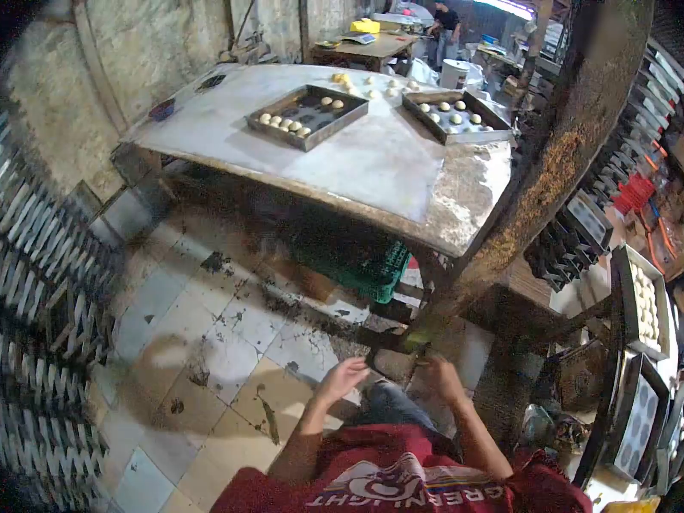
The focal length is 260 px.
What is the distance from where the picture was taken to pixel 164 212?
6.303ft

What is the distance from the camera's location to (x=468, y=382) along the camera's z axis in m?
1.301

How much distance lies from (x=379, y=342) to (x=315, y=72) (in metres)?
1.712

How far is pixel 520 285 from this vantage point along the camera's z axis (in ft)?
5.045

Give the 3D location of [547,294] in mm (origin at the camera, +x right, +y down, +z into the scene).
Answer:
(1528, 275, 1508)

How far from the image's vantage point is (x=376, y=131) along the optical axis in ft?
3.335

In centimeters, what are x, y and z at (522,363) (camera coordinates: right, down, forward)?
(97.7, 57.7, 108.9)

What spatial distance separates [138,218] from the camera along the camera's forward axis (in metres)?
1.919

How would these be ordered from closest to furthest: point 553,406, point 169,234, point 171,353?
point 553,406 < point 171,353 < point 169,234

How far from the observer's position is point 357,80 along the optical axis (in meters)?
1.244

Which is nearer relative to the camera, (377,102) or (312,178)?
(312,178)

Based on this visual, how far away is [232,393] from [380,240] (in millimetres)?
1243

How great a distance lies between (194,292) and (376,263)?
129.3 cm

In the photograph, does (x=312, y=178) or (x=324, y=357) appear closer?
(x=312, y=178)

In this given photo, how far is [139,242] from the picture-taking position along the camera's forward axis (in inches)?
78.92

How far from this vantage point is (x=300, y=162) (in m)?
0.928

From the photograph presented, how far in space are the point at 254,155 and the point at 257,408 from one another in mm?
1290

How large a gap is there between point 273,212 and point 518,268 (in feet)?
5.787

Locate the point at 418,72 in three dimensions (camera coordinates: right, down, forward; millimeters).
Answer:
(990, -2460, 2762)

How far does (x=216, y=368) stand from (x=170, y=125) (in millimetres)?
1544

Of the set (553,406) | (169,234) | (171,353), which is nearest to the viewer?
(553,406)

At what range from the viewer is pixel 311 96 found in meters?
1.174
